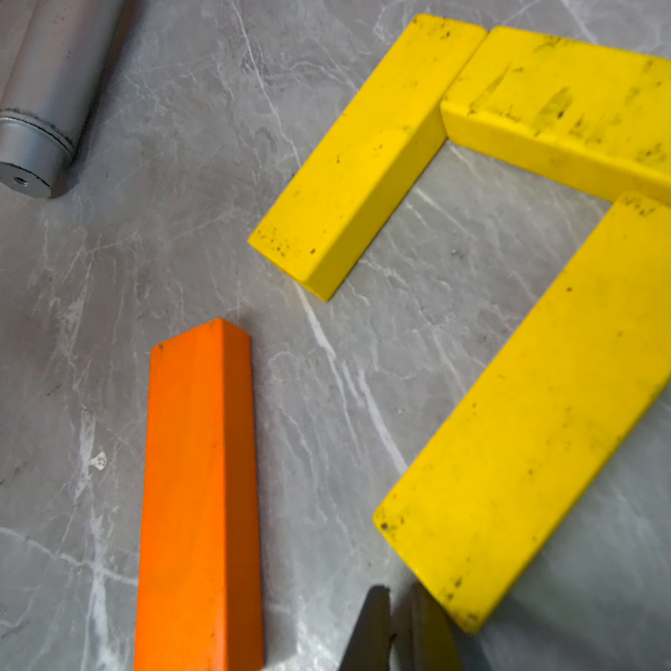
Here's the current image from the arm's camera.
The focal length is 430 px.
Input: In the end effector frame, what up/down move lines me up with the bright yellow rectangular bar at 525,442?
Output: up 3.3 centimeters
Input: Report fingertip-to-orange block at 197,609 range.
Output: 5.1 centimeters
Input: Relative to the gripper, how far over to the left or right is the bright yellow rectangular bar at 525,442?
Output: right 2.6 centimeters
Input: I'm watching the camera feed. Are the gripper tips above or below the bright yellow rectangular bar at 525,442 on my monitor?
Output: below
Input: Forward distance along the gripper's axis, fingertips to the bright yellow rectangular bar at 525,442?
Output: 1.2 centimeters
